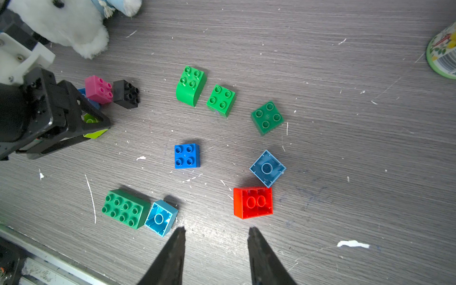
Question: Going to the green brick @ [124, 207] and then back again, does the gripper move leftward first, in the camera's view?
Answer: yes

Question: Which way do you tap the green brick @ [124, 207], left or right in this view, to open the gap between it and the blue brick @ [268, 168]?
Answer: left

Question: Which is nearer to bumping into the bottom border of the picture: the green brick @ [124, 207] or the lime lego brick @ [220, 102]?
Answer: the green brick

